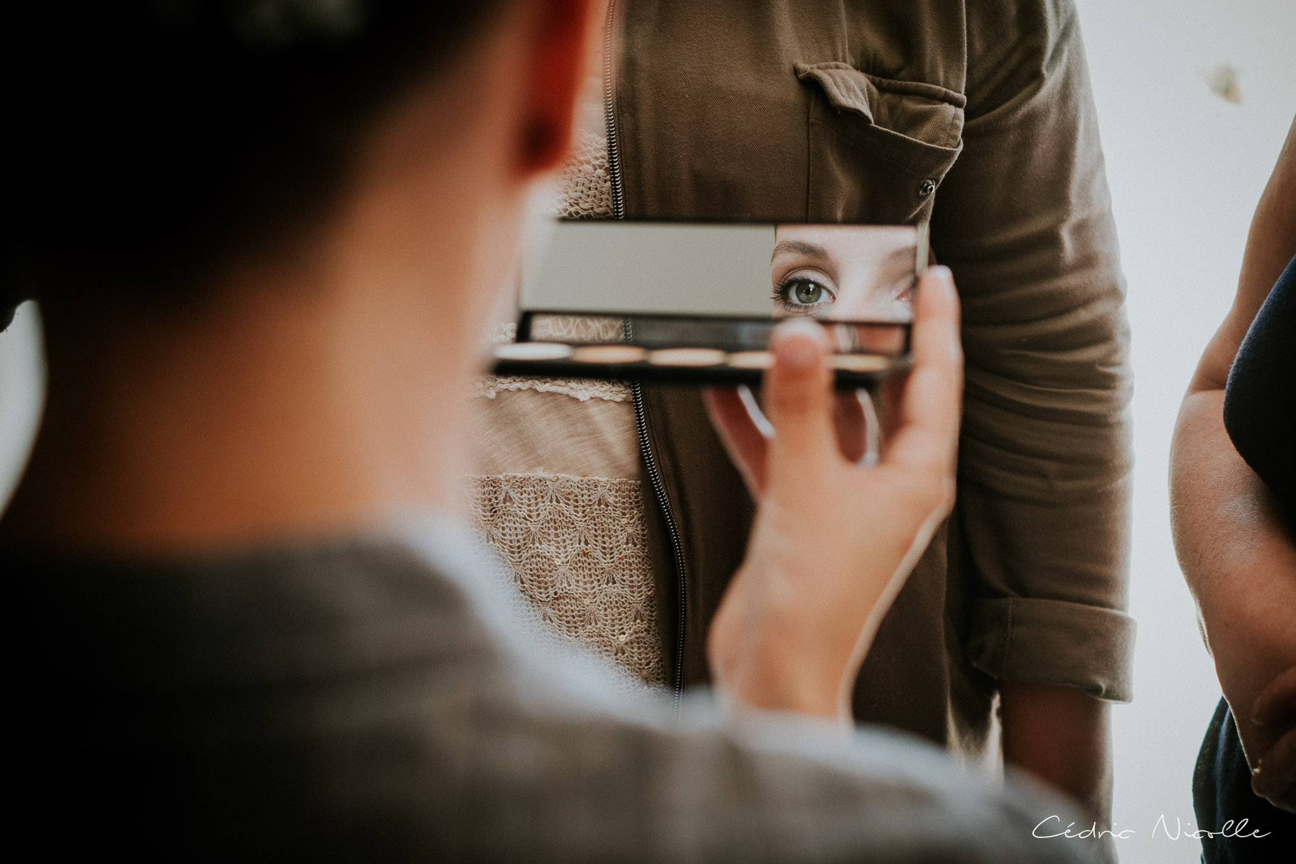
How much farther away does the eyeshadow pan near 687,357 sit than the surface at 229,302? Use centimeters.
15.4
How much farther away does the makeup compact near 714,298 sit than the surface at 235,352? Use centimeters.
20.3
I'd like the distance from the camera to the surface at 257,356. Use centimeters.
18.3
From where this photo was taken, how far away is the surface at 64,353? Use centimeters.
18.3
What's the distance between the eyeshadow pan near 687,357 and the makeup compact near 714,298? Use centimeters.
5.7
